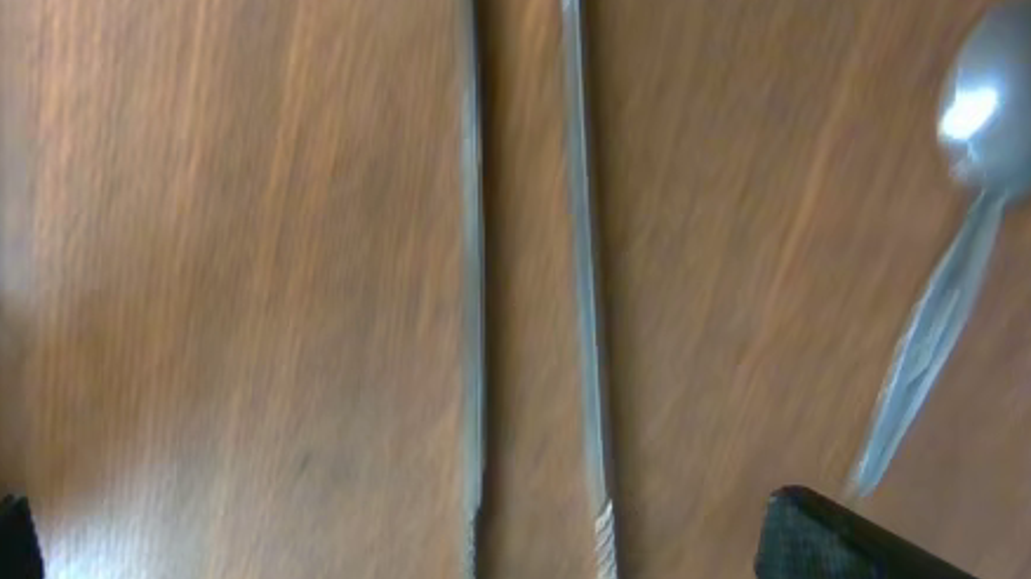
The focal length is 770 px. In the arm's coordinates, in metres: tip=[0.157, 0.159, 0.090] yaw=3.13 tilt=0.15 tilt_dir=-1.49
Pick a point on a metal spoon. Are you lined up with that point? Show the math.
Metal spoon: pixel (1022, 83)
Where the gripper would land: (408, 274)
Offset right in the image ≈ 0.142 m
Offset up in the image ≈ 0.050 m
Image right, in the arm's axes = (cos(yaw), sin(yaw)) = (cos(3.13), sin(3.13)) = (-1.000, 0.012)
Image up, in the arm's axes = (-sin(yaw), cos(yaw)) = (-0.012, -1.000)
Move = offset right × image right + offset up × image up = 0.142 × (-1.000, 0.012) + 0.050 × (-0.012, -1.000) = (-0.143, -0.048) m
New position = tip + move = (0.157, 0.159) + (-0.143, -0.048) = (0.014, 0.111) m
Distance to move = √((-0.143)² + (-0.048)²) = 0.151 m
Lined up (within 0.02 m)? 0.151 ≥ 0.02, so no
